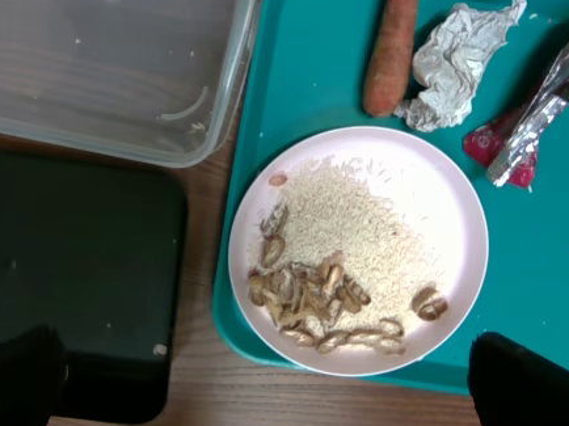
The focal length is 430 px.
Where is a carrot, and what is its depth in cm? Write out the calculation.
Pixel: (388, 72)
Endpoints: (378, 34), (413, 41)
Size in the image = √((413 - 378)² + (41 - 34)²) = 36 px
Actual size ≈ 2.2 cm
Distance from the camera = focal length · actual size / size in the image = 430 · 2.2 / 36 = 26.3 cm
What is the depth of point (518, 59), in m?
0.303
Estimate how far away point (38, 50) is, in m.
0.292
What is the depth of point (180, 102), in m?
0.299
